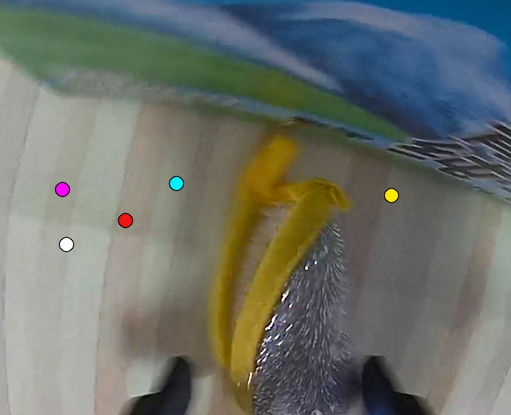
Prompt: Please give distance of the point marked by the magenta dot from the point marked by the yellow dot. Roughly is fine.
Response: 13 cm

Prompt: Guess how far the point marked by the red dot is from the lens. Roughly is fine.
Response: 13 cm

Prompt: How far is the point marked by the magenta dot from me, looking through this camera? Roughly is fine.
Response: 13 cm

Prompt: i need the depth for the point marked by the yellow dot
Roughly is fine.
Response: 14 cm

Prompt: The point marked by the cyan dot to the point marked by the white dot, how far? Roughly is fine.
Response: 5 cm

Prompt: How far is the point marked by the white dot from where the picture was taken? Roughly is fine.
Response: 13 cm

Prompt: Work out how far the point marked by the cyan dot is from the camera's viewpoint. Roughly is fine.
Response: 13 cm

